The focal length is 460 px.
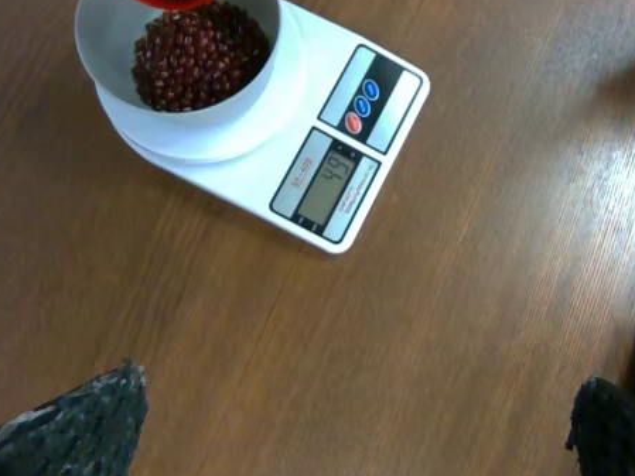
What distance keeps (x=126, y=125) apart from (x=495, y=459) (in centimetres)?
33.8

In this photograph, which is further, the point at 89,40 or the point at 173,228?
the point at 173,228

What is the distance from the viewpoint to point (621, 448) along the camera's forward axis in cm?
7.7

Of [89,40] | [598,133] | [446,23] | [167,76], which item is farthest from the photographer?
[446,23]

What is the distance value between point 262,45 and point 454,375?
26.3cm

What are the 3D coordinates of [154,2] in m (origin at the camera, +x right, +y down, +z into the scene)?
(-0.083, -0.121, 0.244)

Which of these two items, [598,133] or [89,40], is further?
[598,133]

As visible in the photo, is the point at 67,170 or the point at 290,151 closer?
the point at 290,151

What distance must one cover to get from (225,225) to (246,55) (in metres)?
0.12

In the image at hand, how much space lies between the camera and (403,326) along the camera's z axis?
32.2cm

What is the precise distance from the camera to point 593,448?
88mm

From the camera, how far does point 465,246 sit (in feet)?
1.08

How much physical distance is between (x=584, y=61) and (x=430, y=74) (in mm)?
127

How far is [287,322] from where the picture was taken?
329 mm

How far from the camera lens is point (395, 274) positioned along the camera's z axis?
329 millimetres

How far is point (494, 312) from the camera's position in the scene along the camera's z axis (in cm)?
31.9

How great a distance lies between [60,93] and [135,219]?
0.388 feet

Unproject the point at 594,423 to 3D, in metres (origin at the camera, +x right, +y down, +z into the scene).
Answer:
(0.055, 0.037, 0.086)

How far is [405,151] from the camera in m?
0.34

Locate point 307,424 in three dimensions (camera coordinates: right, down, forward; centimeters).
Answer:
(-0.6, 12.8, 31.6)

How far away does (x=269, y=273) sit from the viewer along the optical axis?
0.34 m

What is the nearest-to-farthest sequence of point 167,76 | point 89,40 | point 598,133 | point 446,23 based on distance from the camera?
1. point 89,40
2. point 167,76
3. point 598,133
4. point 446,23

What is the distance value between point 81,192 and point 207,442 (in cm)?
20.2
